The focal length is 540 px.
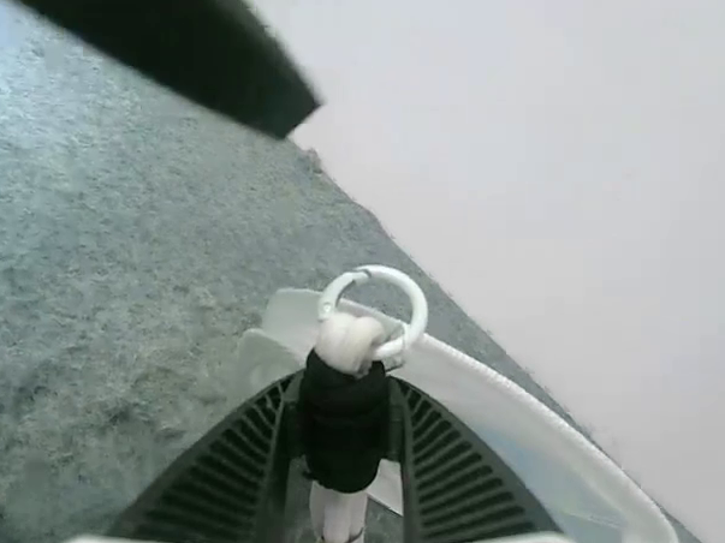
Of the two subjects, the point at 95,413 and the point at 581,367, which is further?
the point at 581,367

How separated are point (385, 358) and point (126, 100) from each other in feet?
1.56

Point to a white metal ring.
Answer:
(374, 304)

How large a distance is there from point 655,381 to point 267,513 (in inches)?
17.33

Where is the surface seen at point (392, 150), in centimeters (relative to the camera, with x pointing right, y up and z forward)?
(3.2, 12.7, 57.2)

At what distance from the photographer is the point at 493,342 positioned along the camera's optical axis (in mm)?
519

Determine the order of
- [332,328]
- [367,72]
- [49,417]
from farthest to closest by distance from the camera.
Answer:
[367,72]
[49,417]
[332,328]

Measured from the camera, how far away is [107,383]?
11.26 inches

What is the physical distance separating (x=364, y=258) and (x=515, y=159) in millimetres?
167

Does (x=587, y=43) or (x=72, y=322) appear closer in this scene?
(x=72, y=322)

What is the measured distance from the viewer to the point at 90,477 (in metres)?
0.25

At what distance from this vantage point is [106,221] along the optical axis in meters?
0.37

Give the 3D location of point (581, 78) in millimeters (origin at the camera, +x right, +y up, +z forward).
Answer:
(184, 162, 453)

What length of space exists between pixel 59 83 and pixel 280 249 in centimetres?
23.5

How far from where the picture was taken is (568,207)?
0.47 metres

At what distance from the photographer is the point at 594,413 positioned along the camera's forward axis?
0.48 m

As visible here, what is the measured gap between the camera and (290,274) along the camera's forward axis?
433 mm

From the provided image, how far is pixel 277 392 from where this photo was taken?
126 millimetres
